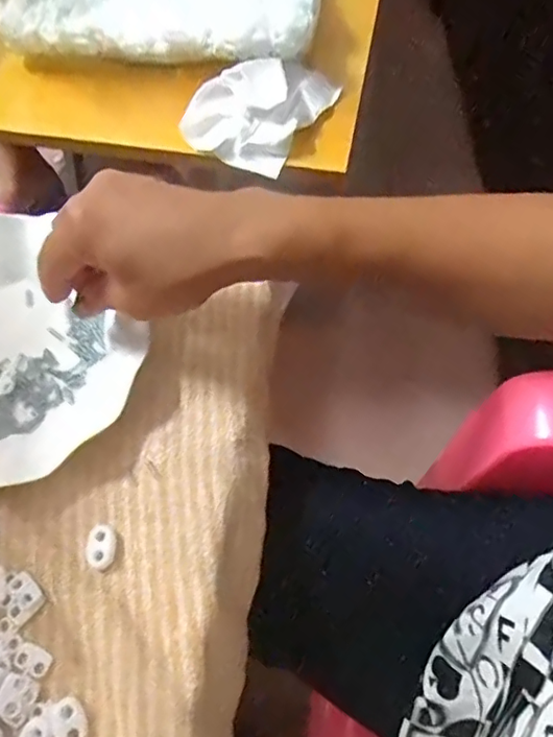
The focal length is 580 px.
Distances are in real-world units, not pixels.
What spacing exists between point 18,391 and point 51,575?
11.4 centimetres

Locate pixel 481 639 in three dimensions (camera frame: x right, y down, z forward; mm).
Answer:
(101, 133, 286)

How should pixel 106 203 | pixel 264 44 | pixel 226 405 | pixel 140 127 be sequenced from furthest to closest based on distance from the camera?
pixel 140 127
pixel 264 44
pixel 226 405
pixel 106 203

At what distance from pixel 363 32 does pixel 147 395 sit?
1.233ft

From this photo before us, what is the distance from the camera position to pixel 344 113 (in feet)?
1.511

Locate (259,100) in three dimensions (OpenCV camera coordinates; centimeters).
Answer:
(-1.3, -20.5, 44.6)

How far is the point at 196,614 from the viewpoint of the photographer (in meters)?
0.304

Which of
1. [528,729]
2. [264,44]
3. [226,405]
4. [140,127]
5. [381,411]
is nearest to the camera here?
[528,729]

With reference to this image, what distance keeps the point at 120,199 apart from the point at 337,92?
272mm

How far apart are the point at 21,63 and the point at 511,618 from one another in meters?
0.551

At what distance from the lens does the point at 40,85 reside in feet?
1.677

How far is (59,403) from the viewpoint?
351 millimetres

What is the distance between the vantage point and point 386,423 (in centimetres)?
91.8

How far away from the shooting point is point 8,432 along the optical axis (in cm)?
34.2

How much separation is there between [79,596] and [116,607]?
0.019 meters

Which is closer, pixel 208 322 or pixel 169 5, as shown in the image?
pixel 208 322

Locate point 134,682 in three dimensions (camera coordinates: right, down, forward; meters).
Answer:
(-0.070, 0.154, 0.286)

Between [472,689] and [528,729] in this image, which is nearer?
[528,729]

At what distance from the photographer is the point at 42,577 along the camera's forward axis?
12.12 inches

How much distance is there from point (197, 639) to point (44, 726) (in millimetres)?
79

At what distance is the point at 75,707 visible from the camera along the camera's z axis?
0.281m

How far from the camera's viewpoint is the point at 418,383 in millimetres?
898

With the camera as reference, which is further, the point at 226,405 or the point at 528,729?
the point at 226,405
